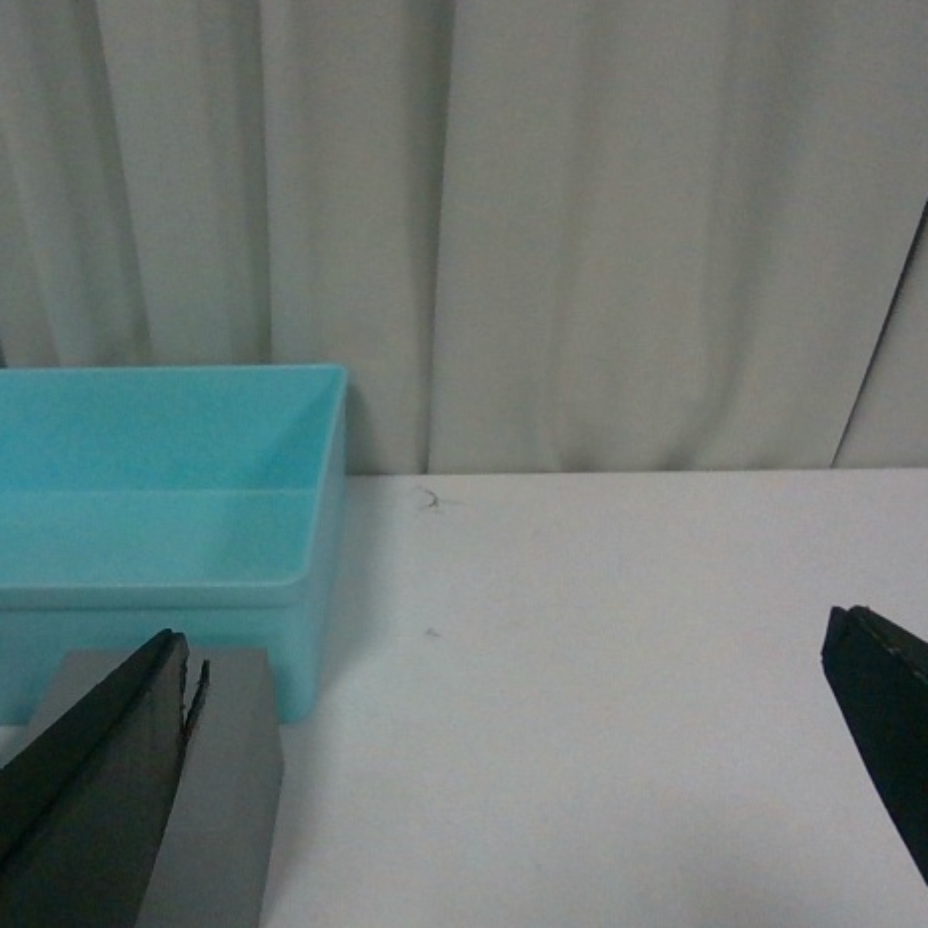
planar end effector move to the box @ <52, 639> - left 18.0 centimeters, down 19.4 centimeters
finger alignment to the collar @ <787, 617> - not found
